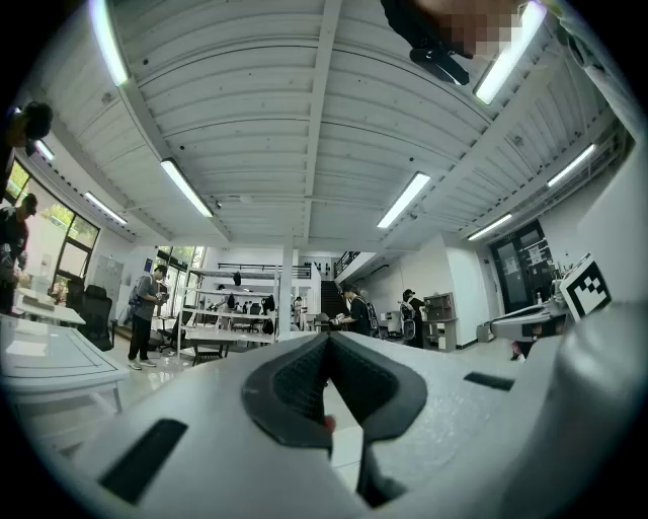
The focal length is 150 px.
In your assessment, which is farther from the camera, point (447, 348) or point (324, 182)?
point (447, 348)

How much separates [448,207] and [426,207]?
69.4cm

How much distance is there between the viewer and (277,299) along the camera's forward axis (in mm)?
2878

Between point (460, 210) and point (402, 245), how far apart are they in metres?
1.82

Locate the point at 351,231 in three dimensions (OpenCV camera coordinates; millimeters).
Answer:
(608, -599, 3410)

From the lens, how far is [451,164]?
1.64 metres

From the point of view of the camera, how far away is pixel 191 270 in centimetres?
250.6

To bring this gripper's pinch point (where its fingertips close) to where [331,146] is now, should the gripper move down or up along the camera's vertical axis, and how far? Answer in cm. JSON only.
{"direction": "up", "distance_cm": 136.7}

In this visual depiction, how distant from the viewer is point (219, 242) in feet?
10.45

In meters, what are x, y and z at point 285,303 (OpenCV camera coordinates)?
(-0.816, 0.933, 2.998)

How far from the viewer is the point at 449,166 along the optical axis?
167.6 centimetres

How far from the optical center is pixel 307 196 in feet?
6.92

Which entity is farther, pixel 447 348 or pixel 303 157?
pixel 447 348

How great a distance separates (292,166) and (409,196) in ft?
5.20

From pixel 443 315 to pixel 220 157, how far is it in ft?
16.60

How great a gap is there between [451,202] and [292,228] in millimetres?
3266

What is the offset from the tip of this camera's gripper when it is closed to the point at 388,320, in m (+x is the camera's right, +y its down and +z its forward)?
(1.947, 1.893, 4.231)

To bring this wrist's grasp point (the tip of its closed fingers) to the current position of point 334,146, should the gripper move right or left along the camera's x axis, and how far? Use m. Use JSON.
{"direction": "right", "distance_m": 0.105}

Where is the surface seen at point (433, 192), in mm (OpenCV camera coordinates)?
(1827, -1108, 2138)

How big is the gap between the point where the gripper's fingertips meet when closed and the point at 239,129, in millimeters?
2060

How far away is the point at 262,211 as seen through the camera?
2.59m

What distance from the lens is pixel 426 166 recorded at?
1.74 meters

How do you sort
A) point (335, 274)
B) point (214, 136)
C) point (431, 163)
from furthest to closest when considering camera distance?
point (335, 274), point (431, 163), point (214, 136)

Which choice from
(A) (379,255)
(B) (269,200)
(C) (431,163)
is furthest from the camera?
(A) (379,255)

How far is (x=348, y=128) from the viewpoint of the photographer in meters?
1.35

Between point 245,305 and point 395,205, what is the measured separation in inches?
121.78

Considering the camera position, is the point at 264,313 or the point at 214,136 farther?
the point at 264,313
